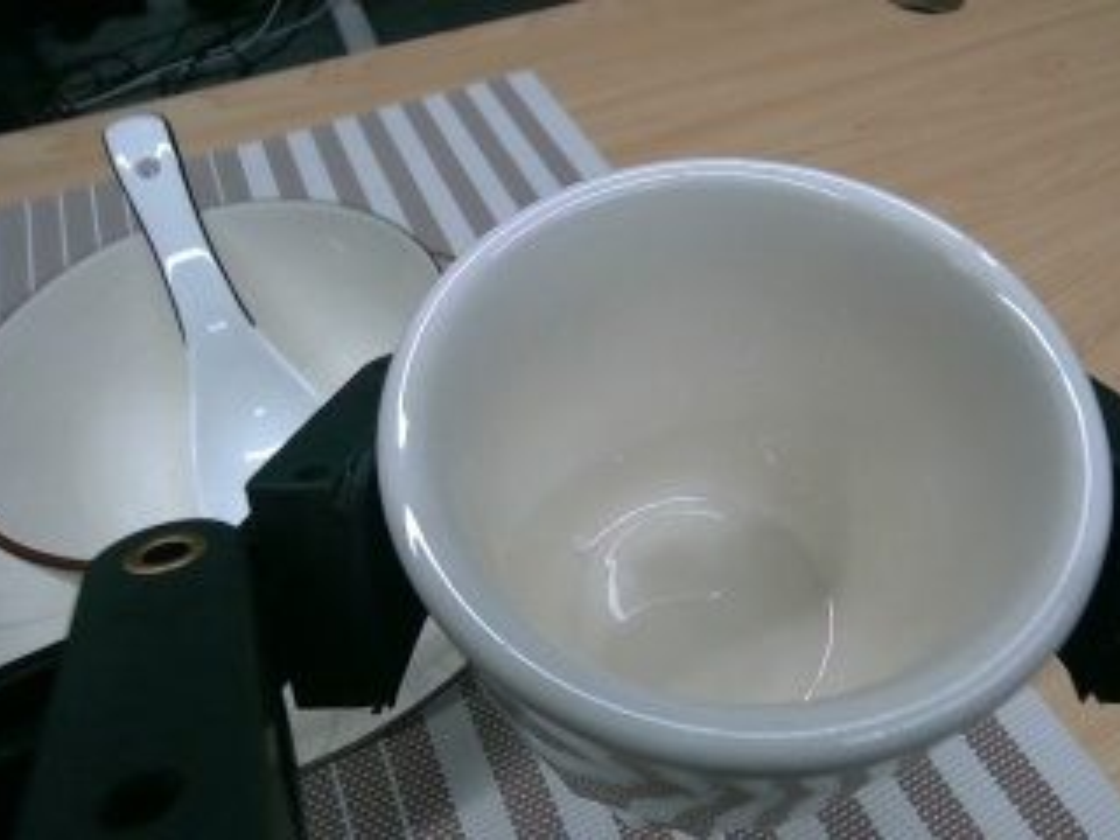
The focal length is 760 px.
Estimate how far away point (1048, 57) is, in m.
0.42
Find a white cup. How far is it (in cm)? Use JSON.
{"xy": [747, 474], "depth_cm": 12.2}
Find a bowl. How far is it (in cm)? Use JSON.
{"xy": [82, 397], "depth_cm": 19.7}
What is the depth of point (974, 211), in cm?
33.3
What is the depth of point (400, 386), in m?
0.08
